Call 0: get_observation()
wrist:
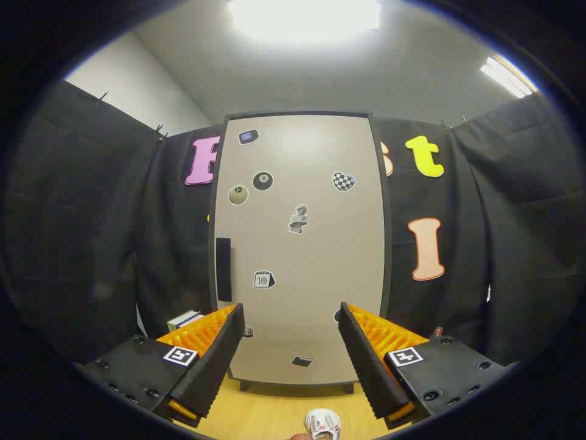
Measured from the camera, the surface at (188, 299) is 0.789 m away.
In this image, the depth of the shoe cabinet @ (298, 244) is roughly 0.392 m.
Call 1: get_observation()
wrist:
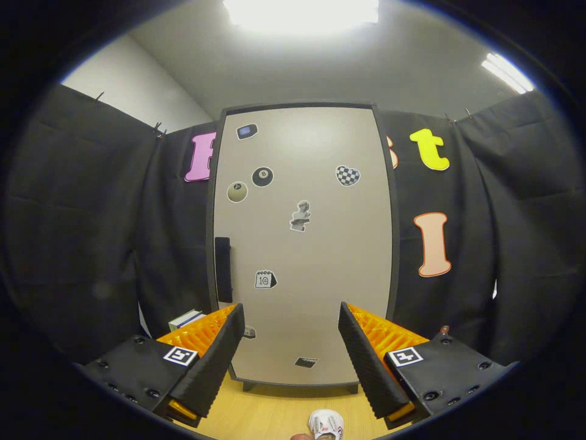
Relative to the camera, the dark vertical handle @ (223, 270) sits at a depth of 0.369 m.
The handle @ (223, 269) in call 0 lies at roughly 0.388 m from the camera.
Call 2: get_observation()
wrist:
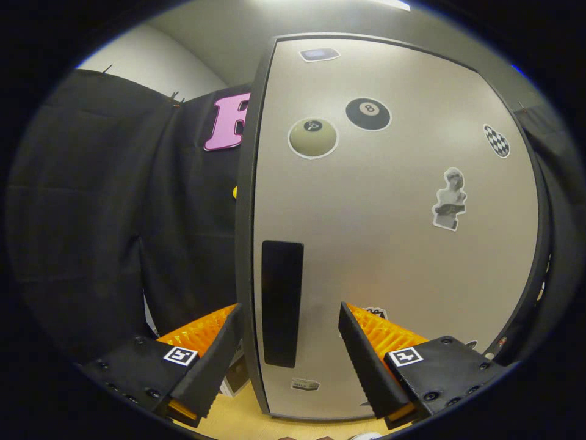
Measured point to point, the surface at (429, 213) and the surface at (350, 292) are 0.106 m apart.
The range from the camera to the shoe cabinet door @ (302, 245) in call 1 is 0.368 m.
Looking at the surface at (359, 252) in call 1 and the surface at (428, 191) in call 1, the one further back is the surface at (428, 191) in call 1.
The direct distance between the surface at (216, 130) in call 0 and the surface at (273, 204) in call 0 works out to 0.910 m.
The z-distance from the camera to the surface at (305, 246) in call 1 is 0.367 m.
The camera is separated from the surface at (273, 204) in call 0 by 0.407 m.
